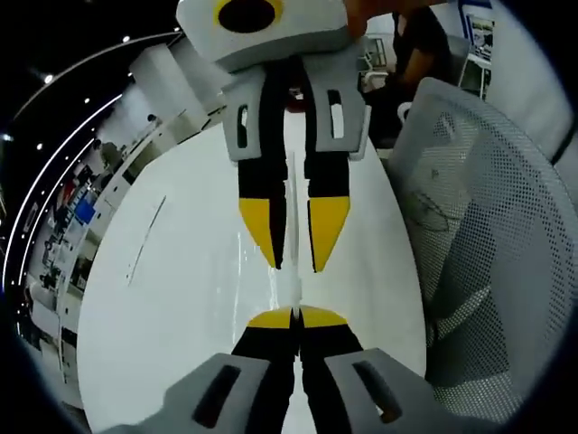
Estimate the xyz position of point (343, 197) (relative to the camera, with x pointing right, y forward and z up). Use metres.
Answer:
(0.028, 0.103, 0.011)

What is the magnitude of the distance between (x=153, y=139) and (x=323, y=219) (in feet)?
11.394

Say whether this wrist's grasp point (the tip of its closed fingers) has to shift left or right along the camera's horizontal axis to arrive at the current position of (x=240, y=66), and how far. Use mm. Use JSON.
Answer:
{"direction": "left", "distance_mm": 29}

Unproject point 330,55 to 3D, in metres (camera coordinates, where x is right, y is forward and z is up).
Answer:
(0.021, 0.077, 0.091)

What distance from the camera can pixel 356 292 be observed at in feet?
0.638

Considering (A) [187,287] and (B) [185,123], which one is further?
(B) [185,123]

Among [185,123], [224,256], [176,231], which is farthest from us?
[185,123]

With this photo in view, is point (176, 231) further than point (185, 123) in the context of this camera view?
No

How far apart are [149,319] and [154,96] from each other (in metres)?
4.931

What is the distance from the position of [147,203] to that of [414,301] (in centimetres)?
78.8

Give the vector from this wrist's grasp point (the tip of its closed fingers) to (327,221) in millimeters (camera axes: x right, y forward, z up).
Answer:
(22, -17, 48)

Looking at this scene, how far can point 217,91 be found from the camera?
378.4 centimetres

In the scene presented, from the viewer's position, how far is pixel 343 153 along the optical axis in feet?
0.316

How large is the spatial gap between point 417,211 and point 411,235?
34 millimetres

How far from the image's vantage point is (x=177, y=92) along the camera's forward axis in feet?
9.636

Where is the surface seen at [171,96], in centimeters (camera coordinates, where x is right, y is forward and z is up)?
(-272.1, 295.4, 269.2)

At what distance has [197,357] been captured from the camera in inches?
7.53

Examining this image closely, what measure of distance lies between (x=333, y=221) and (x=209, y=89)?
527.4 centimetres

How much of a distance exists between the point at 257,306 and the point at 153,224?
42.3 centimetres

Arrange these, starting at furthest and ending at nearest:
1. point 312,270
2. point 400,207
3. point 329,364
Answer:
point 400,207
point 312,270
point 329,364

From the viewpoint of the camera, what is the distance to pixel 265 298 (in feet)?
0.735

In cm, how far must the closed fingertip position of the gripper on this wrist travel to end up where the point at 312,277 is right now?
10.5

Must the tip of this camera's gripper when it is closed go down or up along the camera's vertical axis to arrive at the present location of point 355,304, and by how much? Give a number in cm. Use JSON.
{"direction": "down", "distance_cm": 4.5}

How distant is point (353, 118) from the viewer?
89 millimetres

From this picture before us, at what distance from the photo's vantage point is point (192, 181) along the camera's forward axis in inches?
19.32

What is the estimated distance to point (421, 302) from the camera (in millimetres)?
159

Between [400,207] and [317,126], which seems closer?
[317,126]
